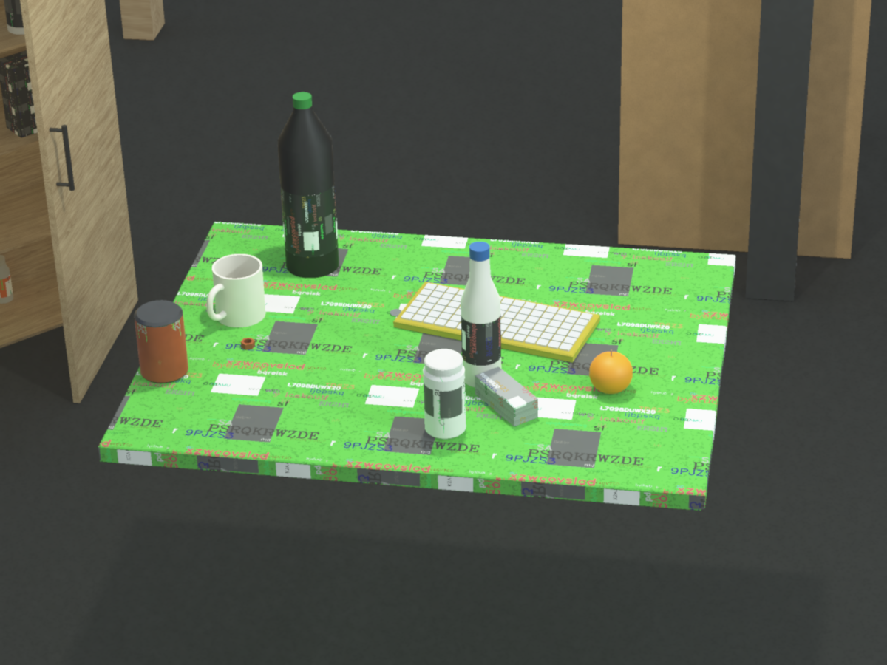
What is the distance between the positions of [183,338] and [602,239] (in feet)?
6.373

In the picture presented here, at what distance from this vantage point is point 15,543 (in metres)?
4.357

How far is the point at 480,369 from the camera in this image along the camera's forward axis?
3.472m

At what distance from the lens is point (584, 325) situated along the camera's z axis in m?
3.603

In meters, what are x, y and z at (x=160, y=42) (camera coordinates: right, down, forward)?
(-0.769, -0.790, 6.246)

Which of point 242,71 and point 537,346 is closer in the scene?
point 537,346

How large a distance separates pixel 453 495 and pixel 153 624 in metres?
0.660

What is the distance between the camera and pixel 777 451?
455.0cm

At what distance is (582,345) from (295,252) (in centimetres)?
51.8

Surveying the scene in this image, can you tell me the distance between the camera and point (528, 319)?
11.880 feet

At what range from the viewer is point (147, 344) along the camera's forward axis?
3483 millimetres

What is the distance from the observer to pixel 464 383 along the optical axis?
3.346m

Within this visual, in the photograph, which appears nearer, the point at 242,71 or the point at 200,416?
the point at 200,416

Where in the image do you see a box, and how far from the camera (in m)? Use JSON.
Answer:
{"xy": [506, 396], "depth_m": 3.406}

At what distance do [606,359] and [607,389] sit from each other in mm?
46

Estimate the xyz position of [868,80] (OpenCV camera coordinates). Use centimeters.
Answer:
(110.1, -65.2, 594.2)

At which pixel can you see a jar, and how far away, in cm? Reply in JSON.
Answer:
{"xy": [444, 394], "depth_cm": 332.6}

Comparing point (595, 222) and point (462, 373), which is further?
point (595, 222)

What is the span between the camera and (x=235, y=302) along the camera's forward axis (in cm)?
363.0
